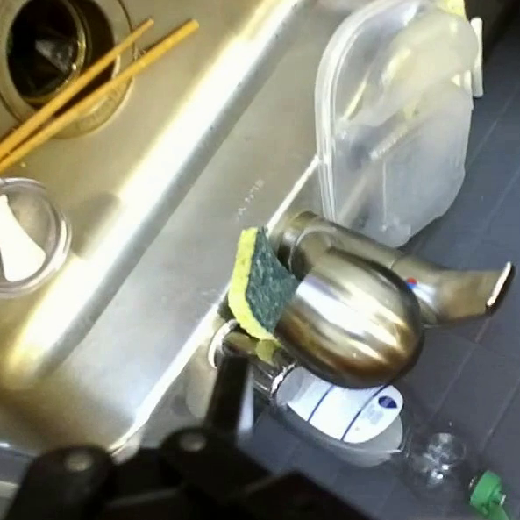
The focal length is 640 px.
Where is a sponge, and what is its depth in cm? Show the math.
Pixel: (264, 284)
Opposite edges: (251, 335), (272, 245)
Apparent span = √((272 - 251)² + (335 - 245)²) = 92 px
Real span ≈ 6.9 cm
Depth = focal length · real span / apparent span = 640 · 6.9 / 92 = 48.0 cm
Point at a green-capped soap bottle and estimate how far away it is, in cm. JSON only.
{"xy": [352, 416], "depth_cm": 52.5}
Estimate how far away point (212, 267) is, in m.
0.51
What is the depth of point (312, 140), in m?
0.52
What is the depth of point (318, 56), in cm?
55.0
